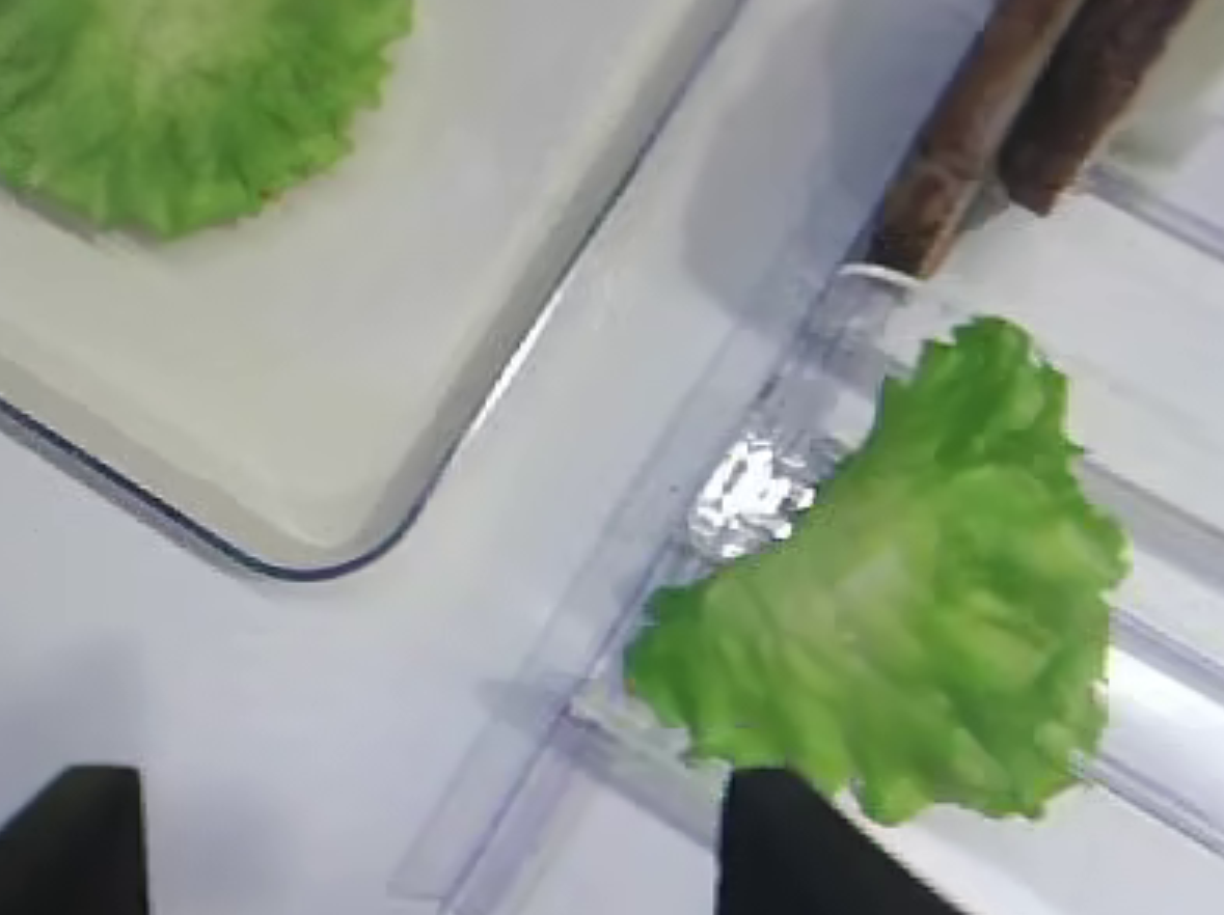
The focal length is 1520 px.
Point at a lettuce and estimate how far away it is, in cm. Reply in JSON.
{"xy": [904, 655], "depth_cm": 28.7}
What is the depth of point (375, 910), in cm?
35.6
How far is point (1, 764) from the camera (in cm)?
37.3
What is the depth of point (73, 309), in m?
0.385
